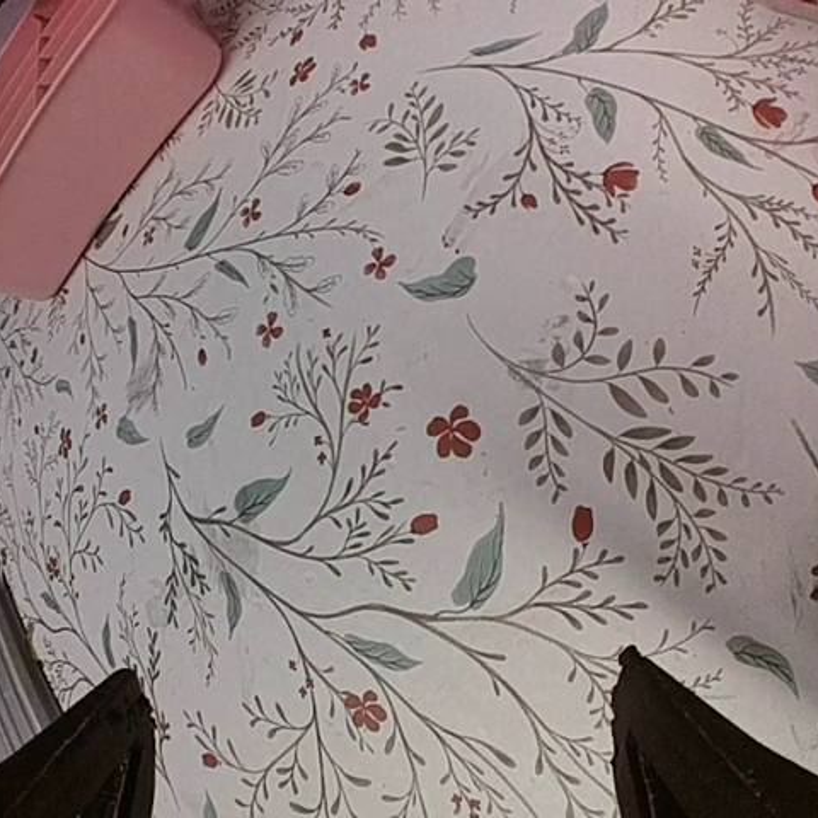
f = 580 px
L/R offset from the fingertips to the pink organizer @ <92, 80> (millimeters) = 154 to the left
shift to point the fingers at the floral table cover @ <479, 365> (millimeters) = 31 to the right, then 24 up
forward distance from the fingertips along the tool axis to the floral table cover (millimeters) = 100
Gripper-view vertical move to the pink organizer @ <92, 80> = up
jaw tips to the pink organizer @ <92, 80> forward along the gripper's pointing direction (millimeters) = 247
